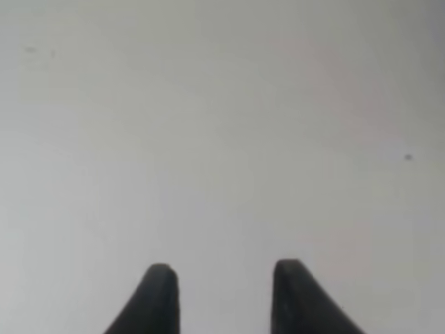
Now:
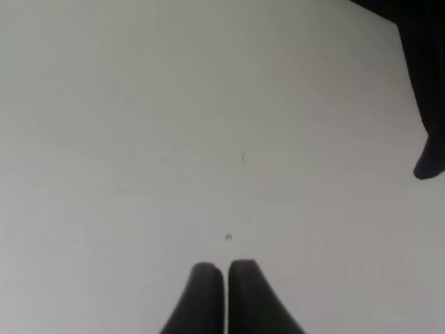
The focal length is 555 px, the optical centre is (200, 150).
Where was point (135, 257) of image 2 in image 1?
[311, 164]
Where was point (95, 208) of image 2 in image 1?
[282, 111]
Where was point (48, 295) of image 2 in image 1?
[224, 185]
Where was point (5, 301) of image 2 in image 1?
[185, 183]
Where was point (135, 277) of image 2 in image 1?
[307, 183]
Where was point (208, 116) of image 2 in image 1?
[415, 32]
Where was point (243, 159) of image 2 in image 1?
[443, 82]
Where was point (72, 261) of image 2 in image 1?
[251, 158]
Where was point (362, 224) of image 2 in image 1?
out of view
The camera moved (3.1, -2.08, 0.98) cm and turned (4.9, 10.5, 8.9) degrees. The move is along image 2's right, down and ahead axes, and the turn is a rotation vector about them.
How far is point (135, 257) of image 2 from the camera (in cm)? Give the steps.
Match in image 1: (311, 164)
Lens distortion: small
Corrected for the turn = (311, 164) rotated by (-4.9, -10.5, -8.9) degrees = (213, 202)
Shift in x = 213 - 135 = 78 px
Pixels from centre = 213 - 200 = 13 px
Depth = (focal length * move right - pixels from centre * move ahead) / shift = (555 * 3.1 - 13 * 0.98) / 78 = (1720.5 - 12.74) / 78 = 1707.76 / 78 = 21.9 cm
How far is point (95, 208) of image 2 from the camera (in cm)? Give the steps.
Match in image 1: (282, 111)
Lens distortion: small
Corrected for the turn = (282, 111) rotated by (-4.9, -10.5, -8.9) degrees = (177, 154)
Shift in x = 177 - 95 = 82 px
Pixels from centre = 177 - 200 = -23 px
Depth = (focal length * move right - pixels from centre * move ahead) / shift = (555 * 3.1 - (-23) * 0.98) / 82 = (1720.5 - (-22.54)) / 82 = 1743.04 / 82 = 21.3 cm
